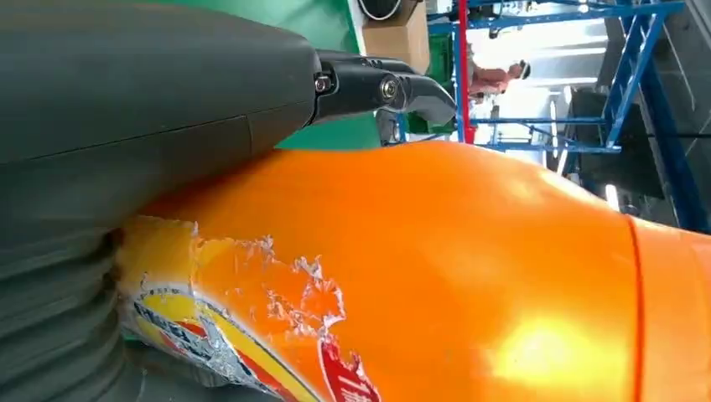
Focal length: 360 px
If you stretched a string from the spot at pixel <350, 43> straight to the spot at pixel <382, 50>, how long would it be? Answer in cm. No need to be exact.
13 cm
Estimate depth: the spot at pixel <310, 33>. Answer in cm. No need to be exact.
Approximately 70 cm.
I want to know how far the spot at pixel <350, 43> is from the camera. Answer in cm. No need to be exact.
It's about 88 cm away.
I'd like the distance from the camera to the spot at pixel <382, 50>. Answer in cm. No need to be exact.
Estimated at 97 cm.
